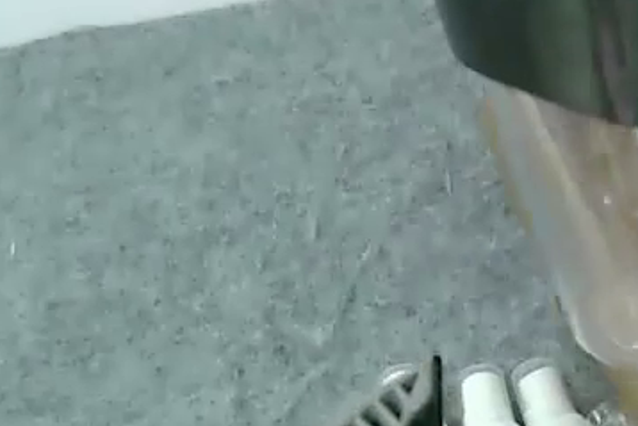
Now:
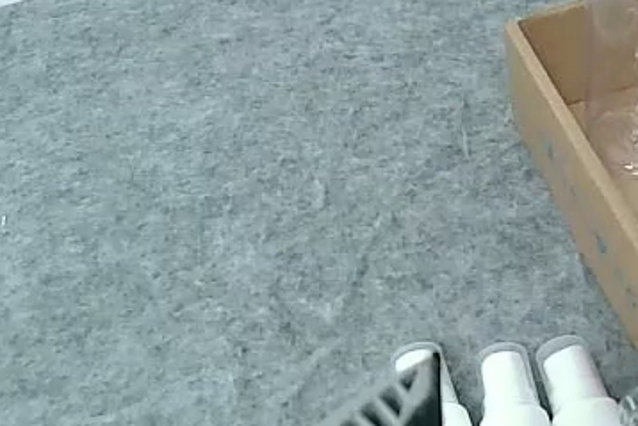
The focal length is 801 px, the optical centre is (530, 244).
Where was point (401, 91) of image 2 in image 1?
[389, 132]
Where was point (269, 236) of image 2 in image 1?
[265, 265]
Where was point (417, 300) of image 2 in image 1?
[402, 326]
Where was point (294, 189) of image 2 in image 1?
[288, 222]
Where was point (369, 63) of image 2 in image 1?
[359, 105]
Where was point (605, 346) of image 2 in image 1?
[574, 369]
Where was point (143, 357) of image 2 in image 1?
[144, 378]
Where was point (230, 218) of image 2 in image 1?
[227, 248]
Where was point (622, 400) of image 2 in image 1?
[589, 415]
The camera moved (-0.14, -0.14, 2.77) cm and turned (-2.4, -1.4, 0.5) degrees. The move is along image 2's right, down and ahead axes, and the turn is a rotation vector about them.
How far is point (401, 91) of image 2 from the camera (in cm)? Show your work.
Match in image 1: (389, 132)
Lens distortion: small
With the camera's turn undone = (389, 132) rotated by (2.4, 1.4, -0.5) degrees = (407, 99)
Parallax in y = 99 − 91 = 8 px, too small to triangulate
Depth by eye ≈ 39.3 cm
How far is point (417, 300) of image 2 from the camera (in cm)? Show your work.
Match in image 1: (402, 326)
Lens distortion: small
With the camera's turn undone = (402, 326) rotated by (2.4, 1.4, -0.5) degrees = (423, 293)
Parallax in y = 293 − 300 = -7 px, too small to triangulate
Depth by eye ≈ 32.3 cm
